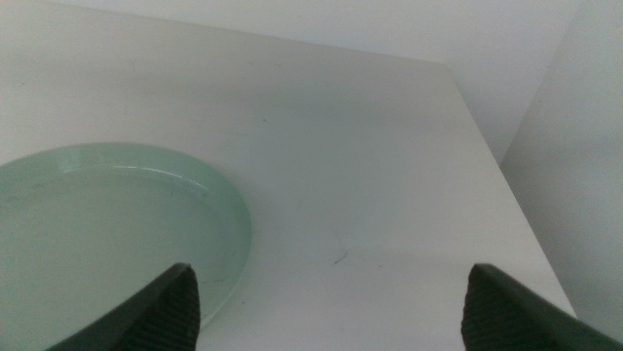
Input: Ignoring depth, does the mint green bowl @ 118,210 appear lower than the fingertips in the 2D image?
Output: No.
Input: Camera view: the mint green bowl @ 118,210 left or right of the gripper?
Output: For alignment with the mint green bowl @ 118,210, the direction of travel is left.
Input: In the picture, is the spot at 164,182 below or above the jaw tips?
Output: The spot at 164,182 appears above the jaw tips in the picture.
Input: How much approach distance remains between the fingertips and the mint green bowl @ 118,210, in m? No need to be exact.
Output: Depth-wise, along the approach, the mint green bowl @ 118,210 lies in front of the fingers by 0.18m.
